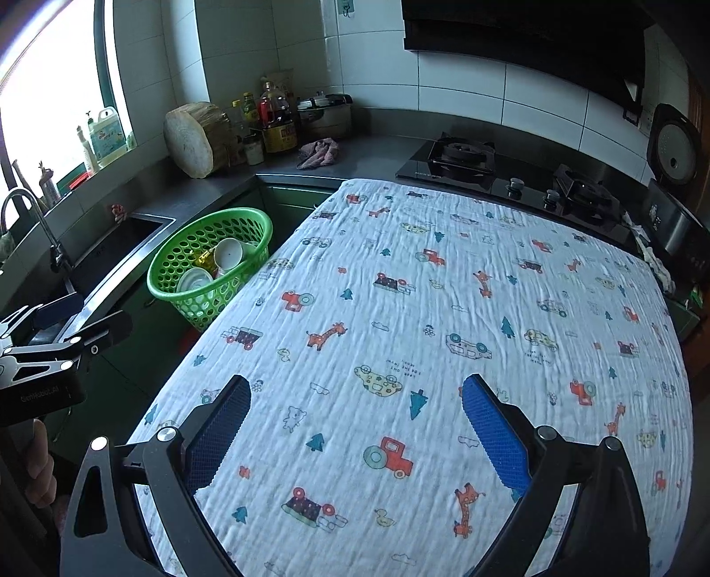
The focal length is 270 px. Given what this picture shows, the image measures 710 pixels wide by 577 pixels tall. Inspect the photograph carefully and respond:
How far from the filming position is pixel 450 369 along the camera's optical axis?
274 millimetres

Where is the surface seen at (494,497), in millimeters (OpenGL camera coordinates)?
(128, -178, -177)

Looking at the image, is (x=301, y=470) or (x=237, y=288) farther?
(x=237, y=288)

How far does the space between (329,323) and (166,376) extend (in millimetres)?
622

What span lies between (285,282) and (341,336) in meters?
0.127

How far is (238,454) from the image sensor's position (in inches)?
8.85

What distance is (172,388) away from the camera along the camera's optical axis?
274 millimetres

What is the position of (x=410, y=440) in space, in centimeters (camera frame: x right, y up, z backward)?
(5.3, -12.9, -22.8)

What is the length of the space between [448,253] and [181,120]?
95.0 centimetres

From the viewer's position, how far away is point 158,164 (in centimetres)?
81.4

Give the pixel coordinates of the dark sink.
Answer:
(111, 248)

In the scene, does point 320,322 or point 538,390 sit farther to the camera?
point 320,322

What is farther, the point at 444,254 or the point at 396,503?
the point at 444,254

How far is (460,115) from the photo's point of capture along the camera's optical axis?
0.808 m

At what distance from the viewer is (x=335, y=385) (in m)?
0.275

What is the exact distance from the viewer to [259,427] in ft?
0.804

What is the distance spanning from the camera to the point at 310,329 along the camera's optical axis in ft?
1.068

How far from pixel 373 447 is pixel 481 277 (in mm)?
272
